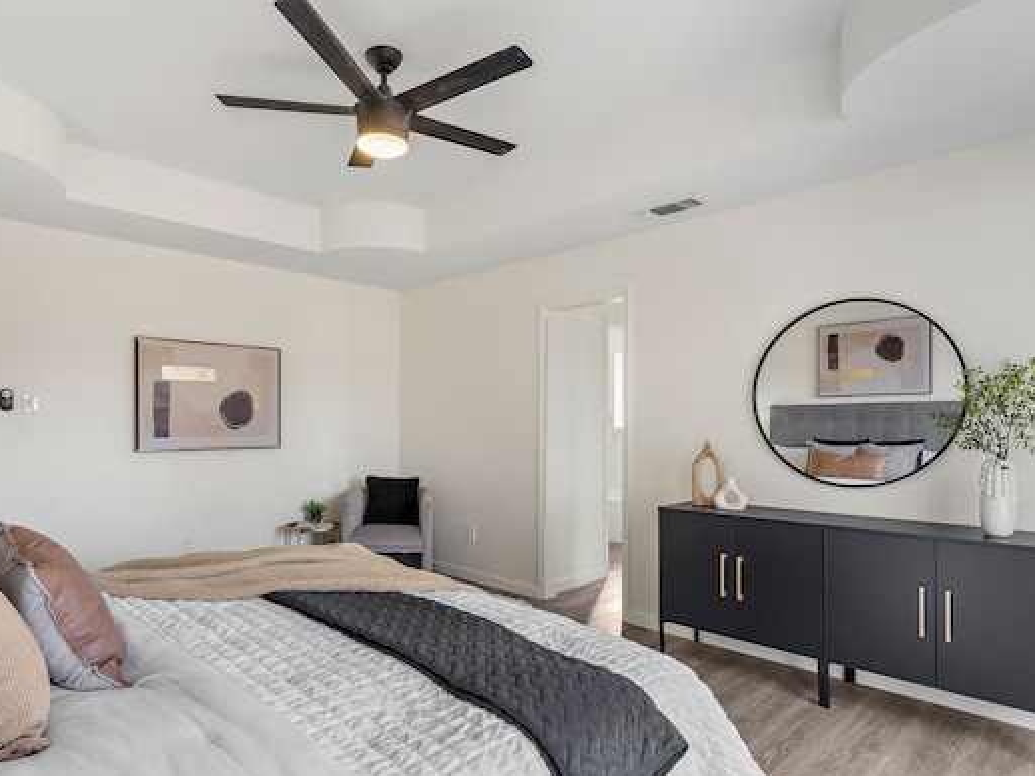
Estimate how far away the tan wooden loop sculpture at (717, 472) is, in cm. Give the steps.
Endpoints: (708, 441), (708, 507)
True size: about 36.0 cm
Size in the image = 507 - 441 = 66 px
Focal length: about 680 px
Distance from the camera = focal length * true size / size in the image = 680 * 36.0 / 66 = 370.9 cm
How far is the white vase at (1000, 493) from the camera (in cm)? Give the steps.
Endpoints: (998, 459), (998, 538)
True size: about 31.1 cm
Size in the image = 538 - 459 = 79 px
Distance from the camera = focal length * true size / size in the image = 680 * 31.1 / 79 = 267.7 cm
